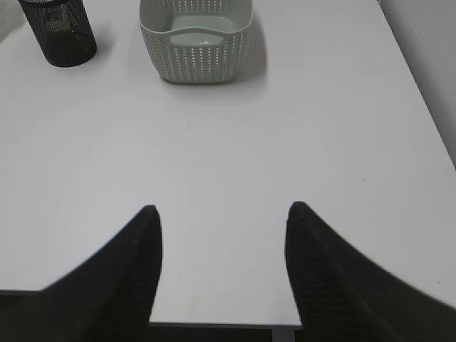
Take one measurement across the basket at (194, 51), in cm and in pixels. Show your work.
Physical span ≈ 13.1 cm
Opposite edges: (144, 41), (249, 41)
Span in pixels = 249 - 144 = 105 px
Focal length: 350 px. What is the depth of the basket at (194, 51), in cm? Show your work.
Depth = focal length × physical span / span in pixels = 350 × 13.1 / 105 = 43.7 cm
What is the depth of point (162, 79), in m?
0.496
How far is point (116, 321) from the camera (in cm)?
7.4
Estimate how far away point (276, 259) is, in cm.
33.4
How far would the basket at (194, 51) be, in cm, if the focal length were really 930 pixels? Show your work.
Depth = focal length × physical span / span in pixels = 930 × 13.1 / 105 = 116.0 cm
